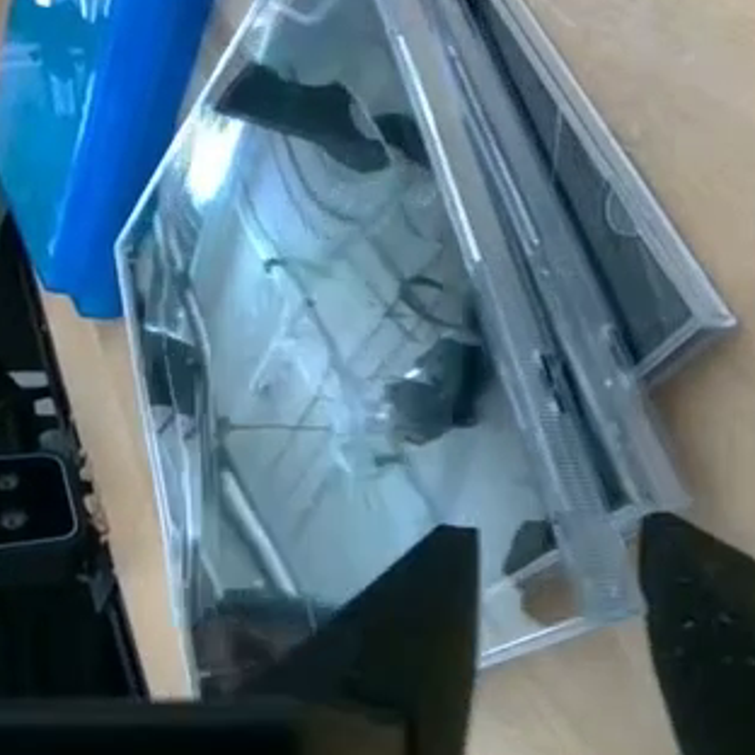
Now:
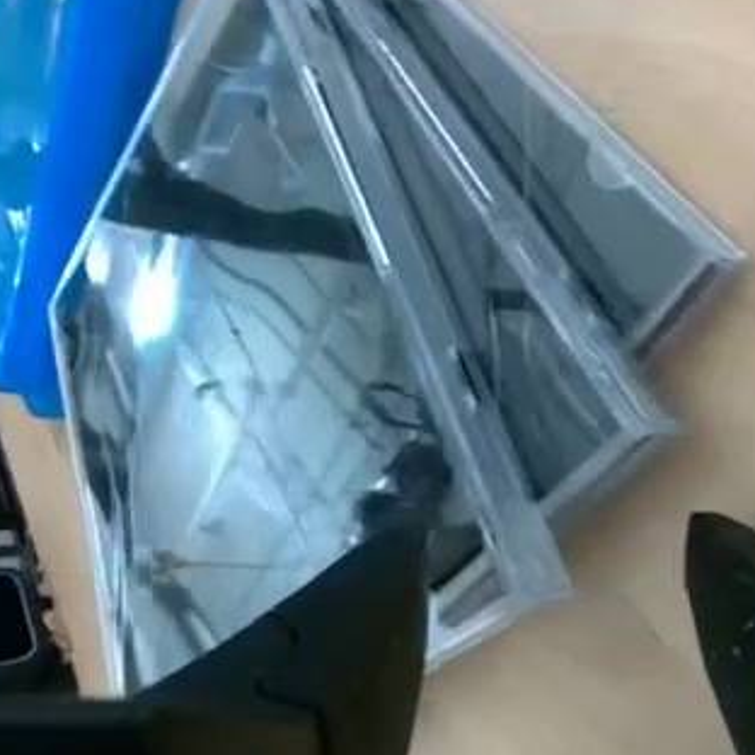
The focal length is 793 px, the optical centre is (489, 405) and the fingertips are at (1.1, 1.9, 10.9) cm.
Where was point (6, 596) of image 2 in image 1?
[51, 478]
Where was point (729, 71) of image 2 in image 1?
[748, 136]
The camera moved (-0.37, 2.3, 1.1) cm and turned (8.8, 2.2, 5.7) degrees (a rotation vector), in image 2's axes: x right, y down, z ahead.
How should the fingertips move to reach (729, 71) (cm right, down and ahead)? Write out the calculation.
In image 1: (748, 136)
Lens distortion: small
Without the rotation = (748, 136) rotated by (-8.8, -2.2, -5.7) degrees = (684, 247)
Parallax in y = 247 - 71 = 176 px
Pixels from centre = 247 - 405 = -158 px
Depth = (focal length * move down - pixels from centre * move ahead) / parallax = (793 * 2.3 - (-158) * 1.1) / 176 = (1823.9 - (-173.8)) / 176 = 1997.7 / 176 = 11.4 cm
Right of the camera = (x - centre x) * depth / focal length = (729 - 489) * 11.4 / 793 = 3.5 cm
Down from the camera = (y - centre y) * depth / focal length = (71 - 405) * 11.4 / 793 = -4.8 cm
From the fingertips = (right, down, depth) - fingertips = (3.5, -4.8, 11.4) - (1.1, 1.9, 10.9) = (2.4, -6.7, 0.5) cm
Would closing now pinch that exact spot? no
